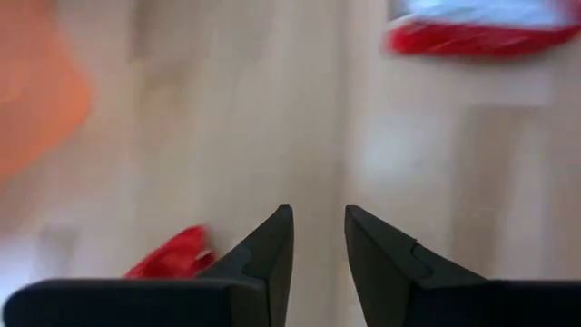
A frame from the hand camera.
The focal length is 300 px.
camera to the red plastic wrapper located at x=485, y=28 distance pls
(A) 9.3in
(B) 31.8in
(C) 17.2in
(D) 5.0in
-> D
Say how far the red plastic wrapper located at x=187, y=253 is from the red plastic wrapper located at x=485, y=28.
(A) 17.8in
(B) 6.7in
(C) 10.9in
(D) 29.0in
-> B
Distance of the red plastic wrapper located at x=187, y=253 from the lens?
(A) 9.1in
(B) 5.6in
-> B
